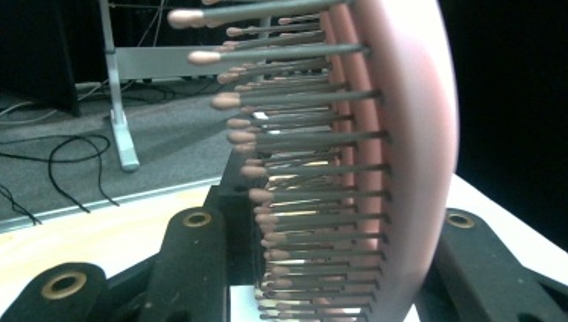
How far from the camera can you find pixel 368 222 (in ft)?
0.22

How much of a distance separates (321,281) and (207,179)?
139.8cm

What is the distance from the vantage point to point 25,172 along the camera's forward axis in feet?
4.20

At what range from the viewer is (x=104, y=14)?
1.29 m

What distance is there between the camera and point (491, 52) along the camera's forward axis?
44.55 inches

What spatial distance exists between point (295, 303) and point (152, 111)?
6.191 ft

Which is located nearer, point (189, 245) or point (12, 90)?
point (189, 245)

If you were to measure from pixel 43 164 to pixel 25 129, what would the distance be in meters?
0.30

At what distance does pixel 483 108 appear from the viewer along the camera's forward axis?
119.1 centimetres

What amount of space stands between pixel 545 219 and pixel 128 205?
125.2 cm

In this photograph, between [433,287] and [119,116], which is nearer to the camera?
[433,287]

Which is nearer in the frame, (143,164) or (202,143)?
(143,164)

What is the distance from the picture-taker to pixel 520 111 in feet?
3.57

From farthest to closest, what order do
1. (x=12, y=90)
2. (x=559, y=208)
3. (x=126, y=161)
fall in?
(x=12, y=90) > (x=126, y=161) > (x=559, y=208)

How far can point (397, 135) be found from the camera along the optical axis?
0.05 metres

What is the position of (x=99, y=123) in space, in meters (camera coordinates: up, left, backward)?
(0.186, 0.921, -1.618)

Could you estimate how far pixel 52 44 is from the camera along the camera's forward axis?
1289 mm

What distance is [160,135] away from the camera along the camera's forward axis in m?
1.63

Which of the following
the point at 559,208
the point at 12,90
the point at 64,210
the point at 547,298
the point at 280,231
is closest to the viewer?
the point at 547,298

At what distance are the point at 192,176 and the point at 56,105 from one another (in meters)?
0.70

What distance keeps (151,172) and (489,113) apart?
134.3 centimetres

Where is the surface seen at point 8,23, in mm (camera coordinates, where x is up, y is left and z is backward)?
(560, 1123, -1305)

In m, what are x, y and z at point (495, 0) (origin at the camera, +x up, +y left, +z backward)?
(0.532, -0.702, -1.091)
